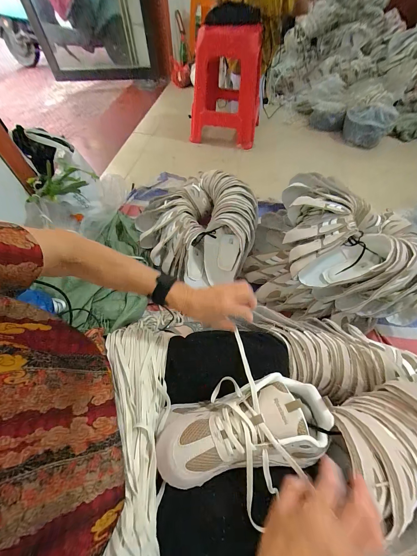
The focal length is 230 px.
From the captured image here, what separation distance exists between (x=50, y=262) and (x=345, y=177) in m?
1.749

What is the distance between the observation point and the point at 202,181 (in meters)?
0.993

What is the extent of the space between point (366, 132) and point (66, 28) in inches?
91.76

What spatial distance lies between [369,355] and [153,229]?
0.745 metres

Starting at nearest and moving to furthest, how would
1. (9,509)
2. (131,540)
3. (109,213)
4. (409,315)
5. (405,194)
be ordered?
1. (9,509)
2. (131,540)
3. (409,315)
4. (109,213)
5. (405,194)

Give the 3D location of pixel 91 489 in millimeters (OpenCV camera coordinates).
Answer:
(-126, 229, 245)

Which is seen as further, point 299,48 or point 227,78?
point 299,48

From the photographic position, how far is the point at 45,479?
8.17 inches

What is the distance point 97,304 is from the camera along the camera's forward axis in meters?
0.731

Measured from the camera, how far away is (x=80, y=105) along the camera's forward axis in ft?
5.257

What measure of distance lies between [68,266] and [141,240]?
0.554 m

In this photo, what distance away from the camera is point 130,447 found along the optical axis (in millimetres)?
311

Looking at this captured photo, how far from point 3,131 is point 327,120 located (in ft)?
5.492

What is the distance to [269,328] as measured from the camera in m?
0.500

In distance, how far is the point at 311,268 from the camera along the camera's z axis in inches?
27.58

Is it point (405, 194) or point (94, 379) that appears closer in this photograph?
point (94, 379)

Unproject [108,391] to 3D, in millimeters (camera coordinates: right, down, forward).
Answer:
(-138, 156, 311)

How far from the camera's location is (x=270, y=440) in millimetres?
309

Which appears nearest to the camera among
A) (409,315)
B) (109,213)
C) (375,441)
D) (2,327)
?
(2,327)

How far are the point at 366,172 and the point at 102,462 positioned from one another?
1.824m

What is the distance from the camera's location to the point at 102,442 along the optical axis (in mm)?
270

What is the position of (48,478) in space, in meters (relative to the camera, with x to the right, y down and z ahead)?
(-0.149, 0.186, 0.211)

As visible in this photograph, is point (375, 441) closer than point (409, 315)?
Yes
